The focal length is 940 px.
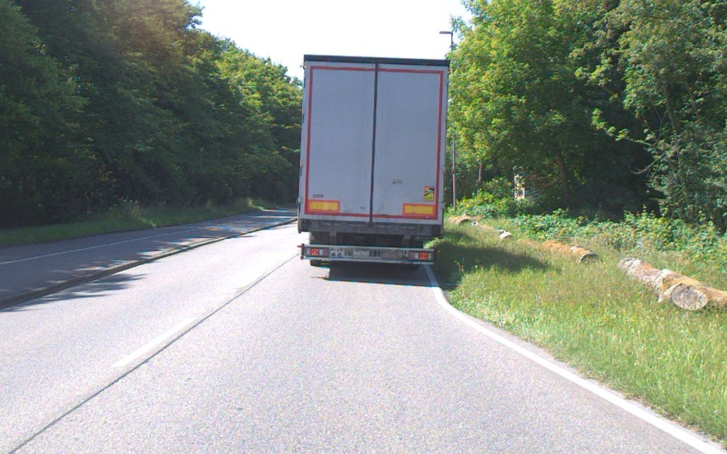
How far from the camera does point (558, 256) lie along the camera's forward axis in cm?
1871

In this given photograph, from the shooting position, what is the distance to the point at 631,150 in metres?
34.2

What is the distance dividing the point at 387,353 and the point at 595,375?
2.01m

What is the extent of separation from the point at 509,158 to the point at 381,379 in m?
32.8

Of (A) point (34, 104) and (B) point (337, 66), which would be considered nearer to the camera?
(B) point (337, 66)

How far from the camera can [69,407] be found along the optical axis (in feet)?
21.6

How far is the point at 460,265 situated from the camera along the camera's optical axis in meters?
17.9

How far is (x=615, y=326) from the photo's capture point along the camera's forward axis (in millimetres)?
9923

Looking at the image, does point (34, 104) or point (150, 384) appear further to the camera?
point (34, 104)

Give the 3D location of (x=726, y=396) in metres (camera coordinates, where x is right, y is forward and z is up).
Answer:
(2.42, 6.46, -1.07)

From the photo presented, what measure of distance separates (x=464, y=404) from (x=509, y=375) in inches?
45.6

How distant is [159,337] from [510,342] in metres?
3.62

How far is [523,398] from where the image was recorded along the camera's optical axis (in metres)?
7.04

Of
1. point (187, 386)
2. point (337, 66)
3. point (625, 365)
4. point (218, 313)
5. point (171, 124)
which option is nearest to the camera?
point (187, 386)

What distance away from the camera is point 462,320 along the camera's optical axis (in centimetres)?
1143

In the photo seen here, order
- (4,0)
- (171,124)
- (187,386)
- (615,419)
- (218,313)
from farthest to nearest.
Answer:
(171,124)
(4,0)
(218,313)
(187,386)
(615,419)

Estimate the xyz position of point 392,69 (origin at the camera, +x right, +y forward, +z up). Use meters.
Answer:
(0.49, 15.97, 2.57)

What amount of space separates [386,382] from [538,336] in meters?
2.78

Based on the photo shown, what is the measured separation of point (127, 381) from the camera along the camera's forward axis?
24.4 feet

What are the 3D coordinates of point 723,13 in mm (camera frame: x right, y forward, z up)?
(8704, 22967, 4937)

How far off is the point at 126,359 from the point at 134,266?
12785 millimetres

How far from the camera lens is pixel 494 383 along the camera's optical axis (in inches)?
299

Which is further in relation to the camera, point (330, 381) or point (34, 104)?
point (34, 104)
